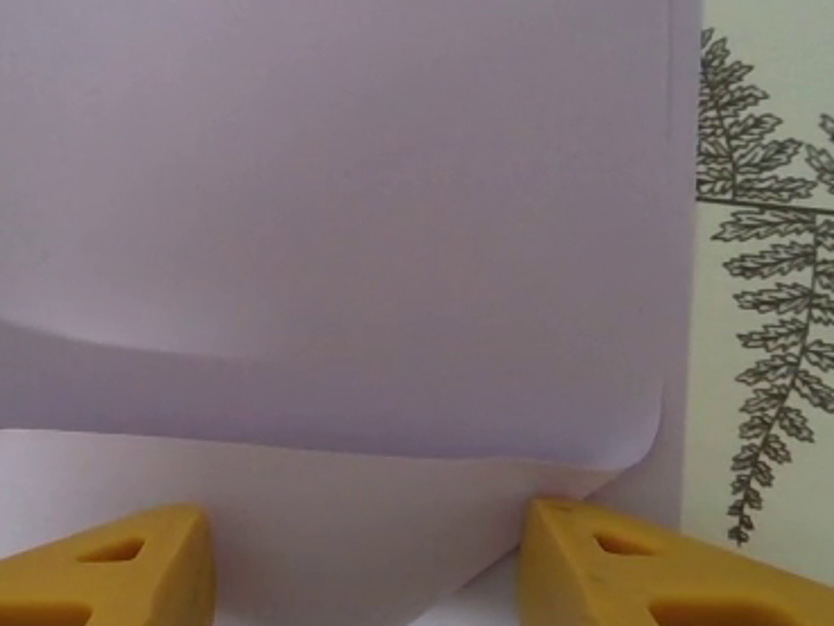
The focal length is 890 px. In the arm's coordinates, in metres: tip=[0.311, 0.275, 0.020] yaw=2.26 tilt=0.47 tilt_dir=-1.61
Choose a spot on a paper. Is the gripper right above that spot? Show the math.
Paper: at (249, 23)
Where the gripper would land: (380, 533)
Error right in the image ≈ -0.015 m
Error up in the image ≈ 0.054 m
Image right, in the arm's axes = (cos(yaw), sin(yaw)) = (cos(2.26), sin(2.26)) = (-0.636, 0.772)
Image up, in the arm's axes = (-sin(yaw), cos(yaw)) = (-0.772, -0.636)
Move = error right * image right + error up * image up = -0.015 * (-0.636, 0.772) + 0.054 * (-0.772, -0.636) = (-0.032, -0.046) m
Goal = tip + move = (0.311, 0.275) + (-0.032, -0.046) = (0.279, 0.229) m
Length of the move = sqrt((-0.032)^2 + (-0.046)^2) = 0.056 m
Lined up (within 0.02 m)? 0.056 >= 0.02, so no
